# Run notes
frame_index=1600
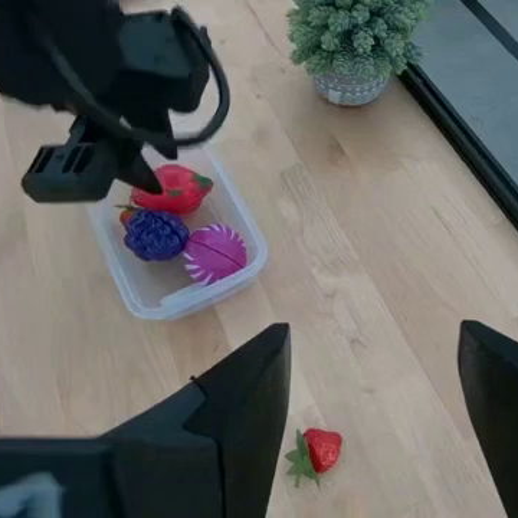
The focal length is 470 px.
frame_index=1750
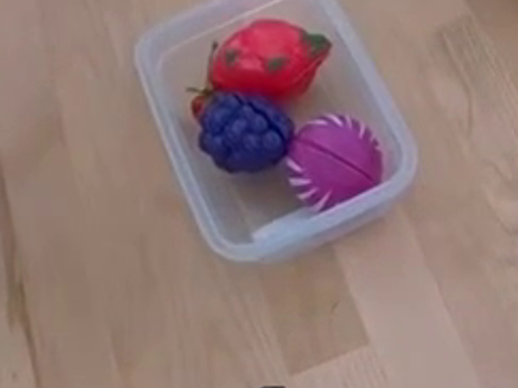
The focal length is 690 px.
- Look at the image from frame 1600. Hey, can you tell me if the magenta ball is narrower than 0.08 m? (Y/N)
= Y.
